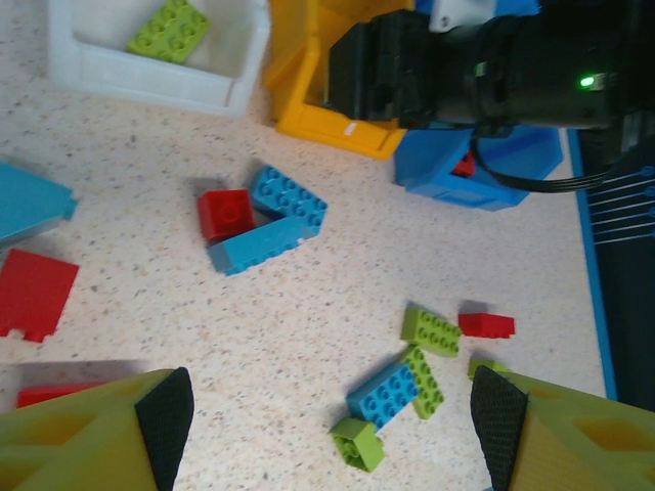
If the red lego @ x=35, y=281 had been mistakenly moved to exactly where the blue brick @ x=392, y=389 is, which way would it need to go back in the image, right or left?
left
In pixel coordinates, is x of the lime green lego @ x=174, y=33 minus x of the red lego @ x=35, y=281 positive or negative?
positive
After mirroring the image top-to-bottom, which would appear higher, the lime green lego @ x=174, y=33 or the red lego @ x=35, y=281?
the red lego
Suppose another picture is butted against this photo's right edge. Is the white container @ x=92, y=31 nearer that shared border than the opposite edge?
no
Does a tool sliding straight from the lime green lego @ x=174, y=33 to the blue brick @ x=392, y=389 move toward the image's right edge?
yes
